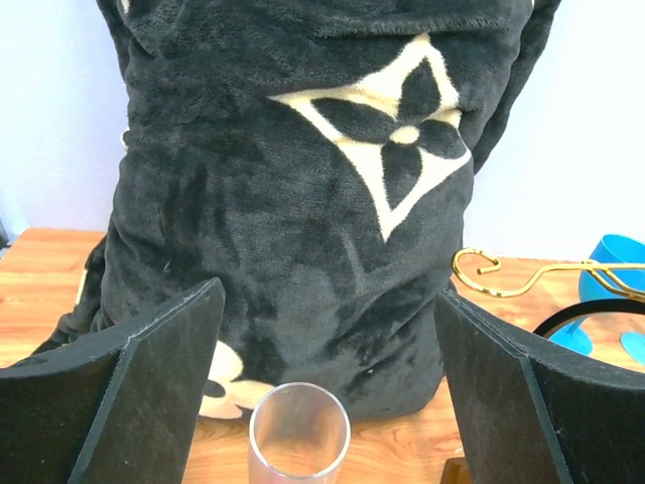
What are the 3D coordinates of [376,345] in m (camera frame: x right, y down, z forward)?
(0.039, 0.081, 0.321)

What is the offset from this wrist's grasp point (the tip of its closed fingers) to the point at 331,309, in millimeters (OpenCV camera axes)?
(2, 28, 141)

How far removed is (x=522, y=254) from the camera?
747 mm

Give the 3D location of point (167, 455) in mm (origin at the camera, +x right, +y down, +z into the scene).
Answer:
(-42, 55, 102)

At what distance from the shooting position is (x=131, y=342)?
0.283ft

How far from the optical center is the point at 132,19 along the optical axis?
27.4 centimetres

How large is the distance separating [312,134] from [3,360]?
1.453 feet

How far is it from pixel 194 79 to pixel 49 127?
0.400m

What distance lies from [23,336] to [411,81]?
506mm

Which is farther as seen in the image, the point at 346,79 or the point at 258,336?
the point at 258,336

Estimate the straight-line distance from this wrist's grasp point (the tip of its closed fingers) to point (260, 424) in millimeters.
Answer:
114

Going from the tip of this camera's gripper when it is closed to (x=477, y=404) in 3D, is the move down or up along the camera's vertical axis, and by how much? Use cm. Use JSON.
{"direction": "down", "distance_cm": 2.5}

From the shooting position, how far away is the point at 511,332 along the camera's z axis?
0.099m

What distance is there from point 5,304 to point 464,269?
0.674 meters

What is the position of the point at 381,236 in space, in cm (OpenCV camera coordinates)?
(3.7, -0.6, 28.0)

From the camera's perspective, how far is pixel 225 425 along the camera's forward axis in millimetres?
412

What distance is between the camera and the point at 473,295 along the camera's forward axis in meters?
0.638

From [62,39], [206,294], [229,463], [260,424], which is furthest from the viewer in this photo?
[62,39]

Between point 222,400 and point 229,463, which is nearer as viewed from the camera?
point 222,400

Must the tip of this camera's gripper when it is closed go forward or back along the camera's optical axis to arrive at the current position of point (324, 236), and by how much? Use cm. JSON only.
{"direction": "forward", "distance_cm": 11.8}

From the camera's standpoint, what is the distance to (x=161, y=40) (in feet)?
0.825

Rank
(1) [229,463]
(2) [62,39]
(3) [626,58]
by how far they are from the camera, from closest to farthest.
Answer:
(1) [229,463]
(2) [62,39]
(3) [626,58]

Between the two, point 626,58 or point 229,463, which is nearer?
point 229,463

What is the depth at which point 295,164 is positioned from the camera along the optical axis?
0.795 feet

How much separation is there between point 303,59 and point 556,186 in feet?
1.947

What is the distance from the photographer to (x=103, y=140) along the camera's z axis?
1.746 feet
